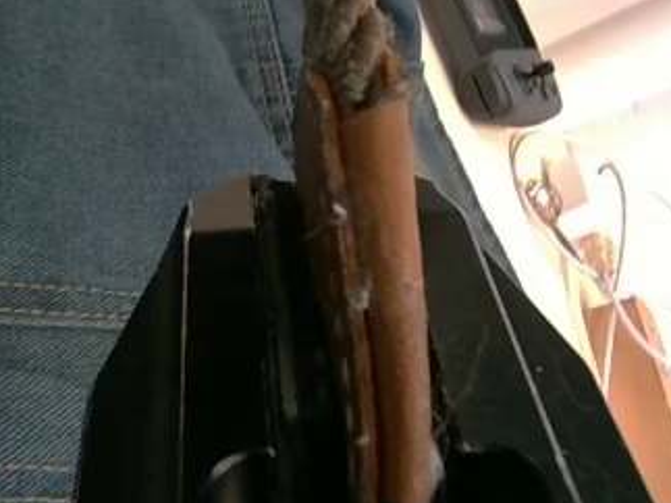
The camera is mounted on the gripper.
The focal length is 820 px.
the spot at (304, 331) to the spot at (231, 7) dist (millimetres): 245
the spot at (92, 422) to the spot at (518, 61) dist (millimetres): 483
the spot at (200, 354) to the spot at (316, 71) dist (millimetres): 23
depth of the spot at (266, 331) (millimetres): 64
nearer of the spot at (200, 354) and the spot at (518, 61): spot at (200, 354)
